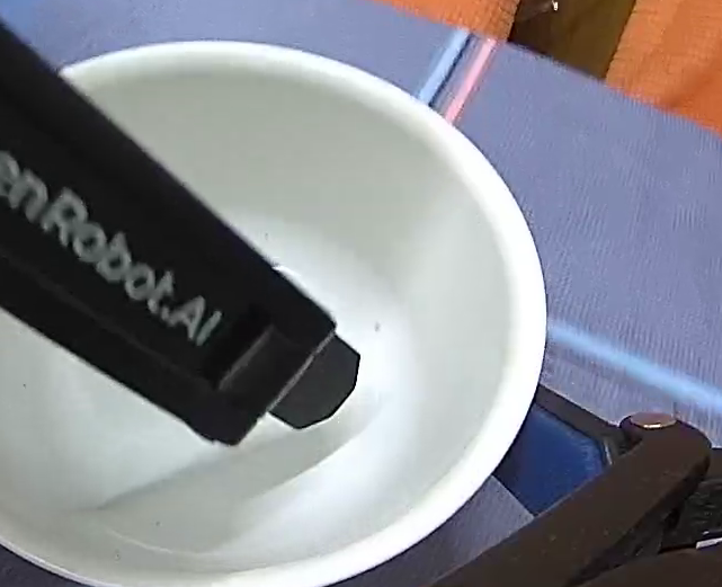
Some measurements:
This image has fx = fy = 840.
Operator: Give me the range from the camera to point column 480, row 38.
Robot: Approximately 304 millimeters.
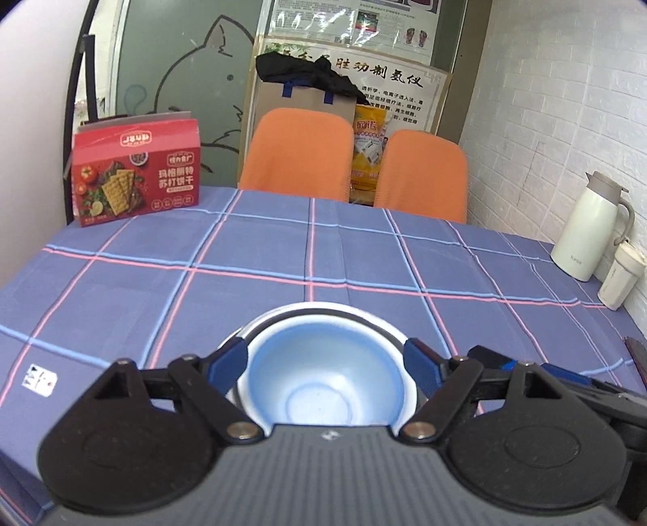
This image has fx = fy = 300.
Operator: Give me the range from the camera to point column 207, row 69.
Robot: Approximately 1151 millimeters.
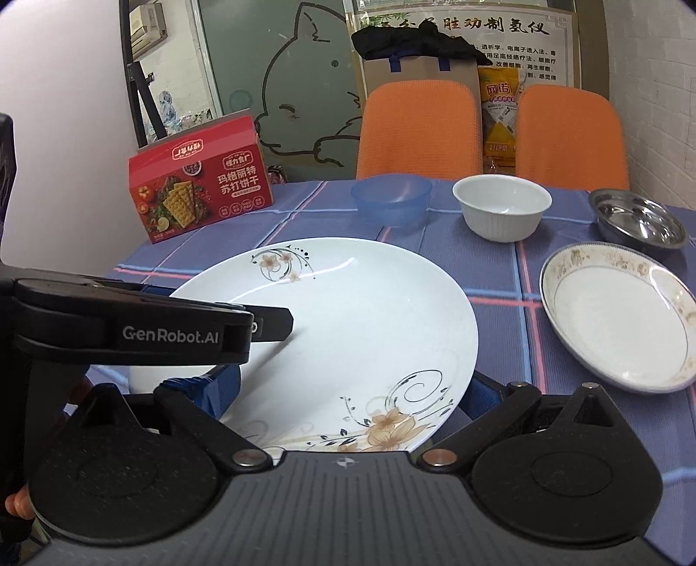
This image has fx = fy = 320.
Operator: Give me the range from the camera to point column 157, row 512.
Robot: Approximately 36 millimeters.
